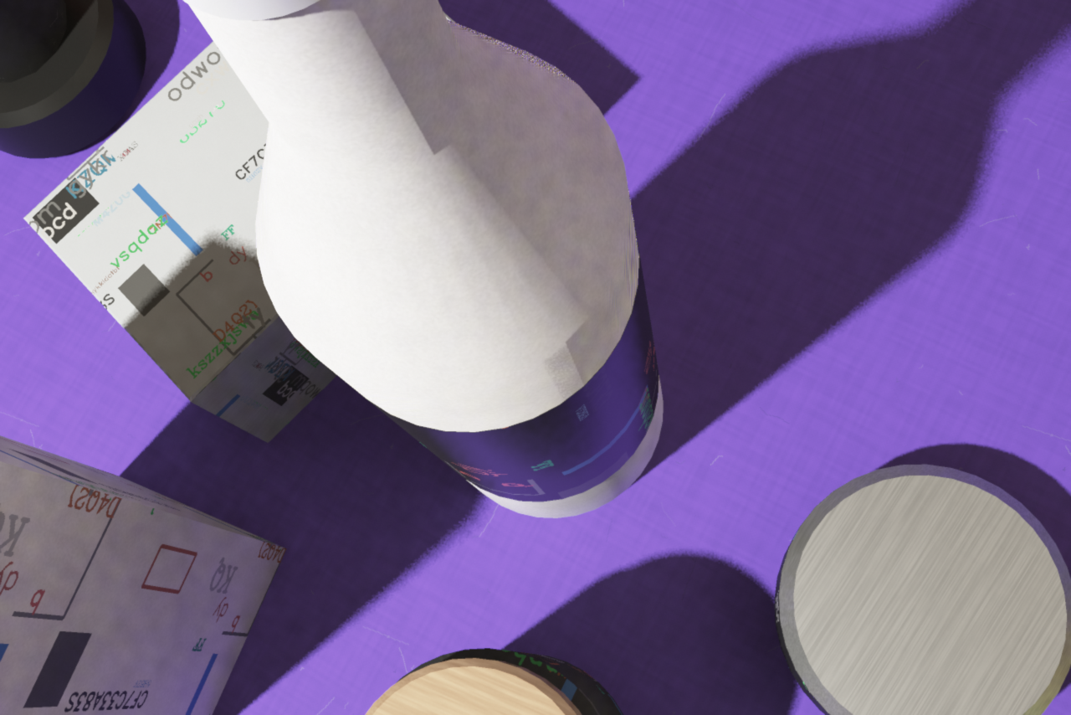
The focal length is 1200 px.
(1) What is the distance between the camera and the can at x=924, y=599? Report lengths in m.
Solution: Seen from the camera, the can at x=924, y=599 lies at a depth of 0.352 meters.
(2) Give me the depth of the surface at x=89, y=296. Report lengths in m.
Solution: The surface at x=89, y=296 appears at a camera distance of 0.454 meters.
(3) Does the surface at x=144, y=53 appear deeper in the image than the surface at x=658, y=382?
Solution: Yep.
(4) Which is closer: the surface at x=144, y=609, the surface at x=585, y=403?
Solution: Between the surface at x=144, y=609 and the surface at x=585, y=403, the one closer to the camera is the surface at x=585, y=403.
